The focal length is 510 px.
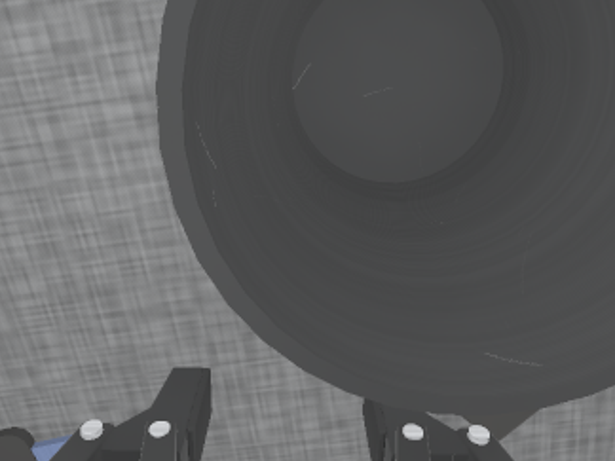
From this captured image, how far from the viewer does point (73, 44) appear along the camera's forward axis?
12.8cm

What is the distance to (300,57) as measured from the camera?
0.126 meters

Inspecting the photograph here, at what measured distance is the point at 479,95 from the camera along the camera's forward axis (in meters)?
0.131

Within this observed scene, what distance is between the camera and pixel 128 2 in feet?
0.408

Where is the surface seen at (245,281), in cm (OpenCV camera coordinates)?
(-0.8, 0.7, 6.9)

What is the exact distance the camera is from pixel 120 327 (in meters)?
0.157

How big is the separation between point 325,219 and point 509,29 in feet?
0.214

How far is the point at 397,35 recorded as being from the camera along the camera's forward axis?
0.125 metres

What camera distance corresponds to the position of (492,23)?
0.409 feet

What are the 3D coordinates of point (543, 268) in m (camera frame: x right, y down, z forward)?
(0.044, 0.007, 0.094)

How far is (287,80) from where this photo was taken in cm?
12.2

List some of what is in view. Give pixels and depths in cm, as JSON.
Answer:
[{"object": "cup", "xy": [483, 114], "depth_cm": 13.3}, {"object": "key", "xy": [6, 460], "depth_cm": 17.0}]
